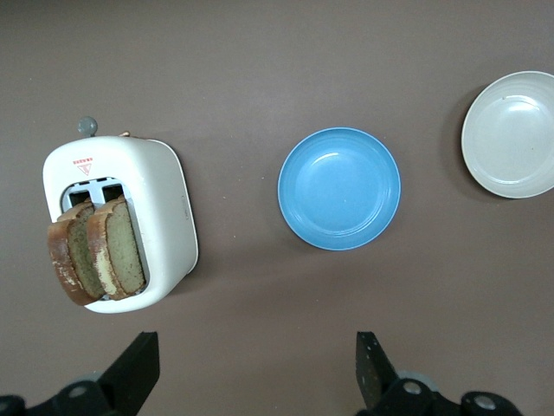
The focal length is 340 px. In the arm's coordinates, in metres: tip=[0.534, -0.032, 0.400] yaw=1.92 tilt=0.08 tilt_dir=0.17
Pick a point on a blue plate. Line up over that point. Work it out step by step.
Blue plate: pixel (339, 178)
Going straight down, the gripper lands at: (277, 208)
Offset right in the picture ≈ 0.105 m
Offset up in the picture ≈ 0.050 m
Picture right, in the arm's axes = (cos(yaw), sin(yaw)) = (cos(1.92), sin(1.92)) = (-0.342, 0.940)
Picture up, in the arm's axes = (-sin(yaw), cos(yaw)) = (-0.940, -0.342)
Move = offset right · picture right + offset up · picture up = 0.105 · (-0.342, 0.940) + 0.050 · (-0.940, -0.342) = (-0.083, 0.082) m
Goal = tip + move = (0.534, -0.032) + (-0.083, 0.082) = (0.451, 0.050) m
Length of the move = √((-0.083)² + 0.082²) = 0.117 m
Lined up already (within 0.02 m)? 0.117 ≥ 0.02, so no
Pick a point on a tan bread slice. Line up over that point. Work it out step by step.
Tan bread slice: pixel (67, 244)
Going straight down, the gripper lands at: (277, 208)
Offset right in the picture ≈ -0.212 m
Offset up in the picture ≈ 0.003 m
Picture right, in the arm's axes = (cos(yaw), sin(yaw)) = (cos(1.92), sin(1.92)) = (-0.342, 0.940)
Picture up, in the arm's axes = (-sin(yaw), cos(yaw)) = (-0.940, -0.342)
Move = offset right · picture right + offset up · picture up = -0.212 · (-0.342, 0.940) + 0.003 · (-0.940, -0.342) = (0.070, -0.200) m
Goal = tip + move = (0.534, -0.032) + (0.070, -0.200) = (0.604, -0.232) m
Length of the move = √(0.070² + (-0.200)²) = 0.212 m
Lined up already (within 0.02 m)? 0.212 ≥ 0.02, so no
